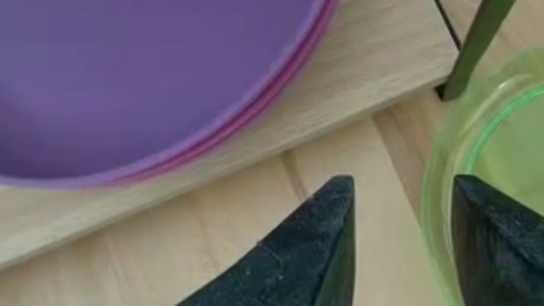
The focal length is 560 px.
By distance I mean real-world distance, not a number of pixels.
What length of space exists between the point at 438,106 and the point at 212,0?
0.110 m

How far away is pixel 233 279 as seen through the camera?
69 mm

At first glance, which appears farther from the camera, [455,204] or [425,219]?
[425,219]

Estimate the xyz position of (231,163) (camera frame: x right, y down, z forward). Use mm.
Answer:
(-15, 4, 225)

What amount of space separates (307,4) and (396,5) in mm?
37

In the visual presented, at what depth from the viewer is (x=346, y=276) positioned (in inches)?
3.47

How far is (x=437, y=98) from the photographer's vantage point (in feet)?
0.810

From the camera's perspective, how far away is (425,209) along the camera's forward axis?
243 millimetres

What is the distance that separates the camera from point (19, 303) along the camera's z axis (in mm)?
284

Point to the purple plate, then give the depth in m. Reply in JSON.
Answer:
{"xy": [96, 4], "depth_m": 0.239}

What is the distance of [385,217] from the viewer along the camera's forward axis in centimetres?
24.7

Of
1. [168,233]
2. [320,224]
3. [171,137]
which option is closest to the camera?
[320,224]

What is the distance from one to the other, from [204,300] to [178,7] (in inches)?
7.25

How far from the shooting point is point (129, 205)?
0.233 m

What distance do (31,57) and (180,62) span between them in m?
0.063

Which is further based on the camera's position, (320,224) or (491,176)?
(491,176)

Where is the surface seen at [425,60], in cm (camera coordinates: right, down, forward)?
(6.0, -3.6, 21.0)

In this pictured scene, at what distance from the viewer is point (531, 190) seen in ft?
0.765
